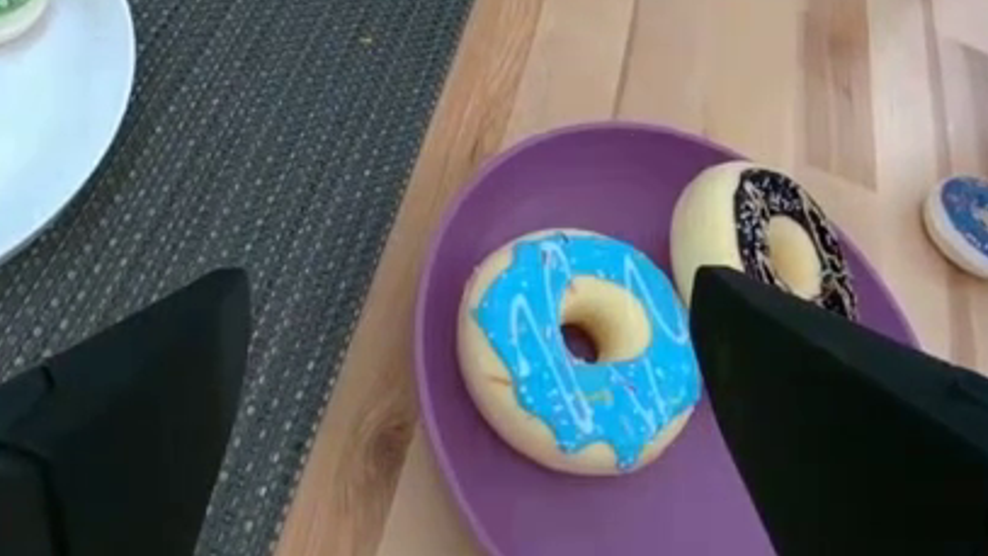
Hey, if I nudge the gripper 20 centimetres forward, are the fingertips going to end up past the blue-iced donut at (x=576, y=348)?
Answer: yes
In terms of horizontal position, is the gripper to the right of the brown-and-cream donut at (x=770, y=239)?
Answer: no
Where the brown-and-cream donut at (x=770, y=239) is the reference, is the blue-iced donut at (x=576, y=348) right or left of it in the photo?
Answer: left
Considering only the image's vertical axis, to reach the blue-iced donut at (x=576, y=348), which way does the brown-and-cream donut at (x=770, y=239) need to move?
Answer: down
